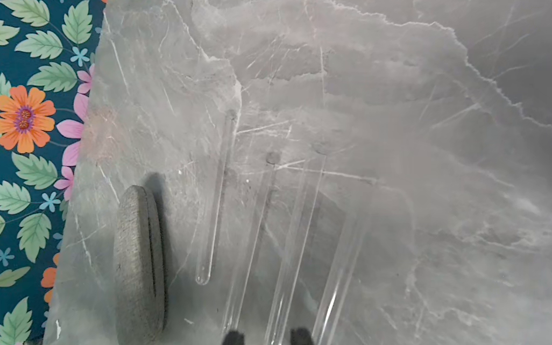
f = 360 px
What is the distance between the camera and pixel (431, 258), in cm? A rough figure will do. Format: JSON
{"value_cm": 23}

Please tell me the depth of pixel (99, 170) as seen from the camera. Report lengths in cm. A rough figure will do. Format: JSON
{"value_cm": 54}

i need the depth for pixel (161, 11)
Report lengths in cm. A rough figure will do. Format: JSON
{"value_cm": 48}

How far away from the viewer does pixel (367, 21) sit, in cm? A rough figure will do. Format: JSON
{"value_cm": 28}

Report the depth value at pixel (301, 52). Report lengths in cm. A rough figure will do. Format: JSON
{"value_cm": 31}

Looking at this photo, what's the depth of pixel (317, 63), in cm? A rough figure will do. Format: JSON
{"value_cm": 30}

